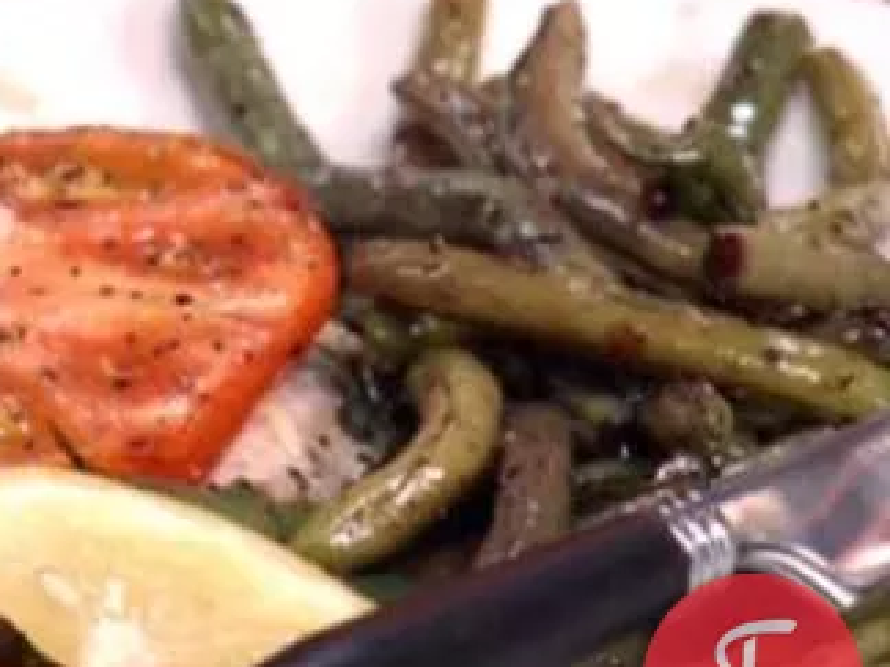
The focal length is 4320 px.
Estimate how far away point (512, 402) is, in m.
0.60
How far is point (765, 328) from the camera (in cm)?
58.8
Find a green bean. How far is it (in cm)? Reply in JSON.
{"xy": [438, 209], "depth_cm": 62.3}
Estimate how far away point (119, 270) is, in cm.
61.1
